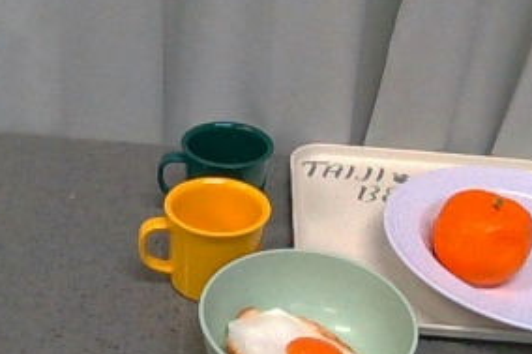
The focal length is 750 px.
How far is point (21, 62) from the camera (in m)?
0.732
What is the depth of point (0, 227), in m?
0.632
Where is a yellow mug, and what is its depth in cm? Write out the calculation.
Pixel: (218, 218)
Endpoints: (169, 273), (243, 184)
Size in the image = √((243 − 169)² + (273 − 184)²) = 116 px
Physical size ≈ 8.8 cm
Depth = focal length × physical size / size in the image = 750 × 8.8 / 116 = 56.9 cm
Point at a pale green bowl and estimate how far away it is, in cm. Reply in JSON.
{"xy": [330, 289], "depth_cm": 51.5}
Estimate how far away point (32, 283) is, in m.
0.568
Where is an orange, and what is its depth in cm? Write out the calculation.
Pixel: (484, 233)
Endpoints: (439, 215), (526, 259)
Size in the image = √((526 − 439)² + (259 − 215)²) = 97 px
Physical size ≈ 7.2 cm
Depth = focal length × physical size / size in the image = 750 × 7.2 / 97 = 55.7 cm
